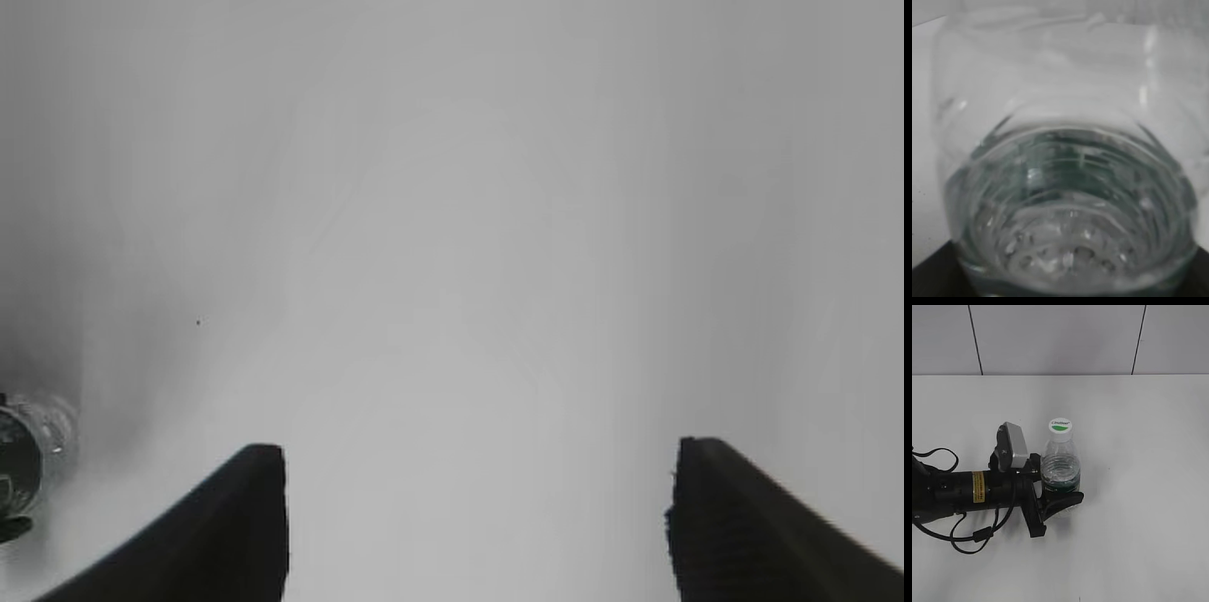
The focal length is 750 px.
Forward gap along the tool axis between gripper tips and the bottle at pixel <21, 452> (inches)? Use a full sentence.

Ignoring sideways offset, the bottle at pixel <21, 452> is ahead of the fingertips along the tool axis by 8.3 inches.

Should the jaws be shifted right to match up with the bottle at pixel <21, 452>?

no

